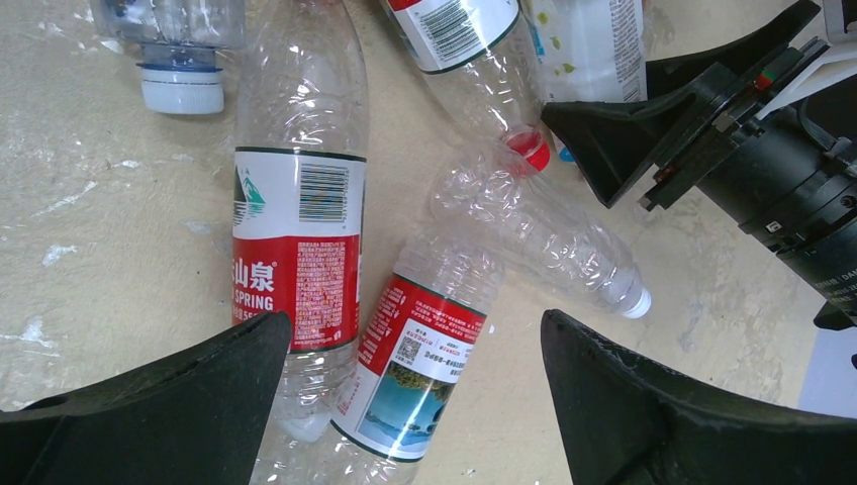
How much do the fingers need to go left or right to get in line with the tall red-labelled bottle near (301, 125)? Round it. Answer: 5 cm to the left
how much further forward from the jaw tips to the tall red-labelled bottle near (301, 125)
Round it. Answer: 8 cm
